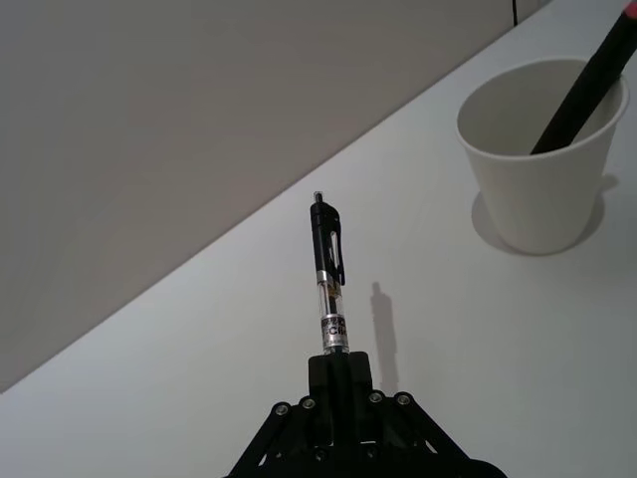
Question: Estimate the distance between the camera and point [280, 212]. [inches] Round it.
Answer: 18

Question: Find the distance between point [543, 338] and the camera. [inches] Round it.
Answer: 10

Question: Point [408, 140] or the black pen near [328, 274]: which one is nearer the camera?
Answer: black pen near [328, 274]

